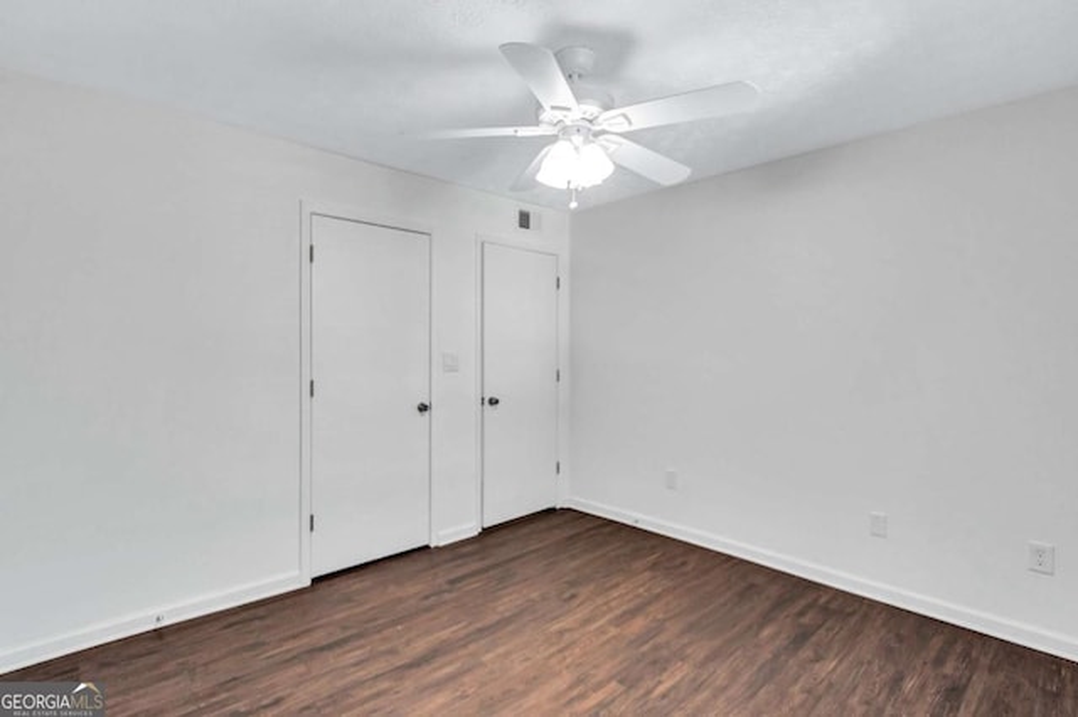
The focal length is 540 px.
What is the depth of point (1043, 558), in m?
2.34
